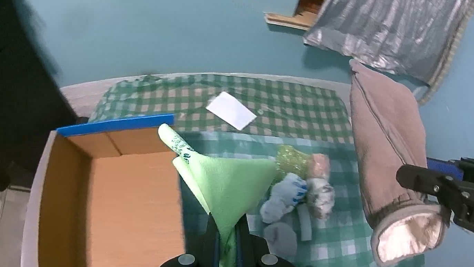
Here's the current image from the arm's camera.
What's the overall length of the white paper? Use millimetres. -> About 190 mm
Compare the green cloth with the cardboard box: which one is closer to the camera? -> The green cloth
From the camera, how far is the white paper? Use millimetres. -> About 847 mm
